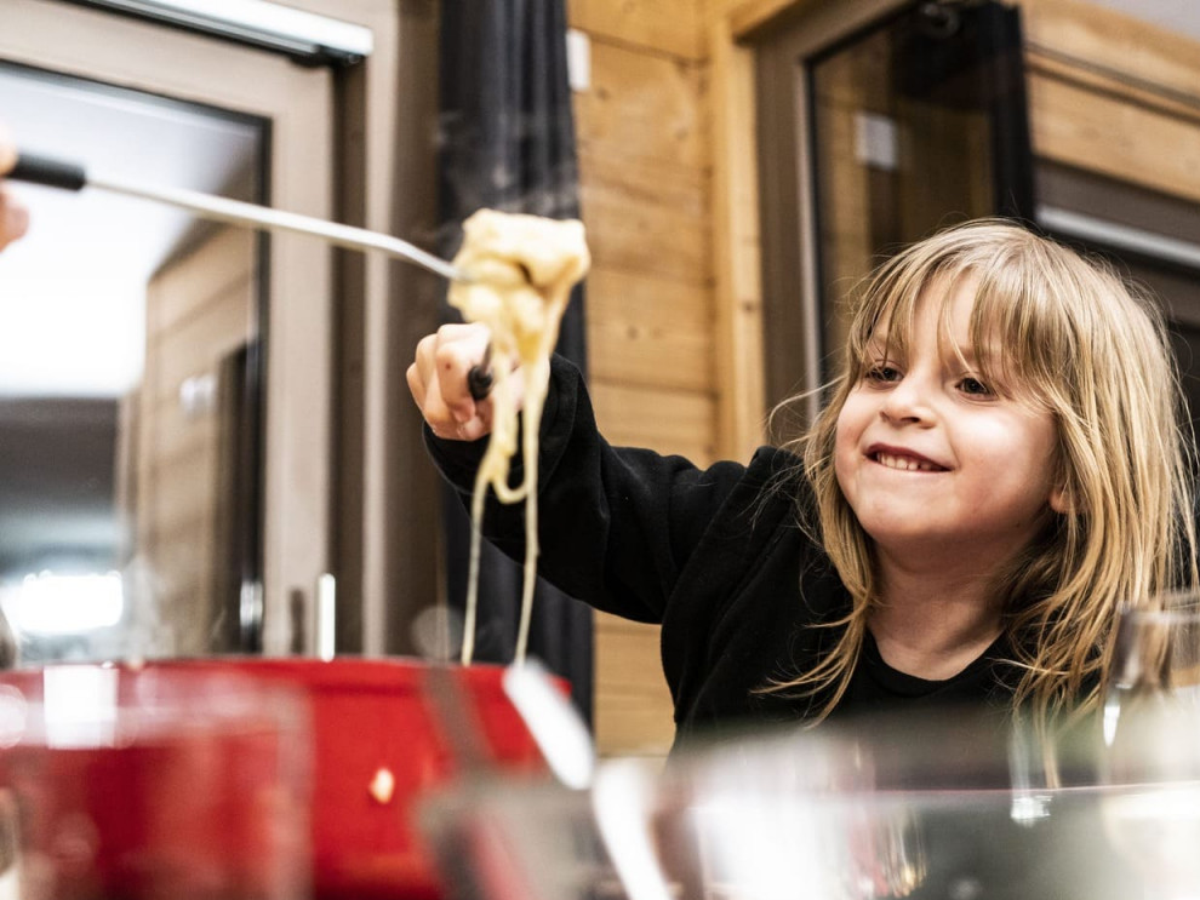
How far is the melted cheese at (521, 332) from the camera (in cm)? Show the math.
Edge pixels: (536, 217), (461, 663)
Real size ~ 18.7 cm
Apparent size = sqrt((536 - 461)**2 + (663 - 217)**2) = 452 px
Focal length ~ 1490 px
Depth = focal length * real size / apparent size = 1490 * 18.7 / 452 = 61.6 cm
